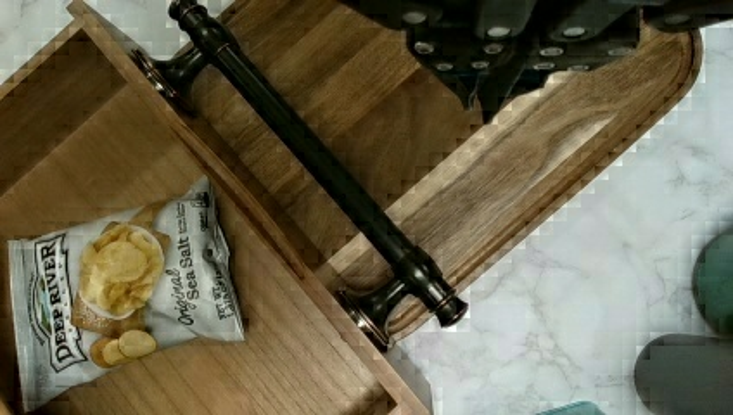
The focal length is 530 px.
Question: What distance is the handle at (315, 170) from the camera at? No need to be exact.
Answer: roughly 38 cm

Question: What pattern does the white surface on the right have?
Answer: grey marble veining

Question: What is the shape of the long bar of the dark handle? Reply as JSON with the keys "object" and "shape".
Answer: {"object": "handle bar", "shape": "cylindrical"}

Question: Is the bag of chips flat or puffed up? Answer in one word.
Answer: puffed

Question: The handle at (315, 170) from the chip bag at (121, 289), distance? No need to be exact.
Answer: roughly 17 cm

